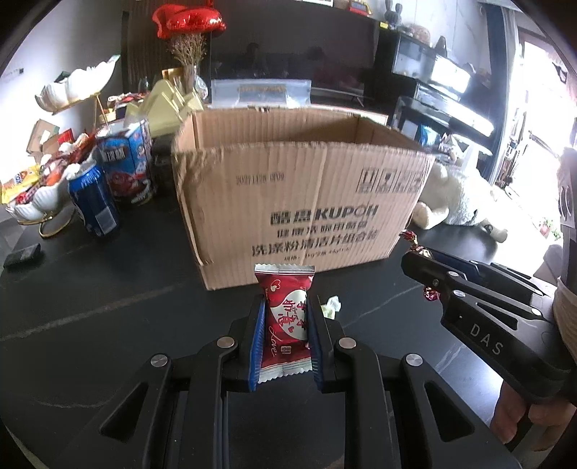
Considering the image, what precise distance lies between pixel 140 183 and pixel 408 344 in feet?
1.43

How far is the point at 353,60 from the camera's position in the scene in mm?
1153

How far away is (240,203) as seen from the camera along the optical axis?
0.15 metres

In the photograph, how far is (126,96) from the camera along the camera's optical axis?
3.040ft

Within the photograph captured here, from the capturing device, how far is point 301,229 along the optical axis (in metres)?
0.19

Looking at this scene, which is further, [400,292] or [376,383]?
[400,292]

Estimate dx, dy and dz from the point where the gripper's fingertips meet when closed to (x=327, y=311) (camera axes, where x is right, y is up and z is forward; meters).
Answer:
(0.042, -0.032, 0.081)

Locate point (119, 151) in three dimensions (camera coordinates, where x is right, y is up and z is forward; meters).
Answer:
(-0.244, 0.138, 0.237)

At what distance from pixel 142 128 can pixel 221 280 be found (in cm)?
26.4

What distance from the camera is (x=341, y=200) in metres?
0.18

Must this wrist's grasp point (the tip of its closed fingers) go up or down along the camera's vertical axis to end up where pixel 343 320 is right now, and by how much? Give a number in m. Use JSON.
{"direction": "down", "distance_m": 0.043}

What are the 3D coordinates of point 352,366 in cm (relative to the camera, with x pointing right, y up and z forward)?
(2.3, -4.1, 6.5)

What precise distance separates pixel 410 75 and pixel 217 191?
1678 millimetres

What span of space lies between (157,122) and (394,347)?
51.3cm

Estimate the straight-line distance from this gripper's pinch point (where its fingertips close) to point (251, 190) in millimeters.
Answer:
78

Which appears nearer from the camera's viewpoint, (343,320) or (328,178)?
(328,178)

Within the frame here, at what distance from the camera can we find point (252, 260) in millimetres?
202

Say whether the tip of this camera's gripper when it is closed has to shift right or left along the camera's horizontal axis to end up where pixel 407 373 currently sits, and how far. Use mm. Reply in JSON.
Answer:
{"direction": "right", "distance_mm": 41}

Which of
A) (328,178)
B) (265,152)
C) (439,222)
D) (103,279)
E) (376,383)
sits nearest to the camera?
(376,383)

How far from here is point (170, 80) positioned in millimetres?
1021

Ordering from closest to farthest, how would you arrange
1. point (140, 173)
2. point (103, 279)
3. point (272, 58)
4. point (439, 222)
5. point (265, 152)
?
point (265, 152)
point (103, 279)
point (140, 173)
point (439, 222)
point (272, 58)

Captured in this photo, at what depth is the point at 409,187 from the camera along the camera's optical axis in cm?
18.5

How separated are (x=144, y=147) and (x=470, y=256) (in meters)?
0.59

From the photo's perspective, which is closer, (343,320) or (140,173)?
(343,320)

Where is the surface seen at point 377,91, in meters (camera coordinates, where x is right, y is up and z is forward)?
(0.711, 1.195, 1.303)

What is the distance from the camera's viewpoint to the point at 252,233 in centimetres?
17.8

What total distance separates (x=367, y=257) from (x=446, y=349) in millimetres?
158
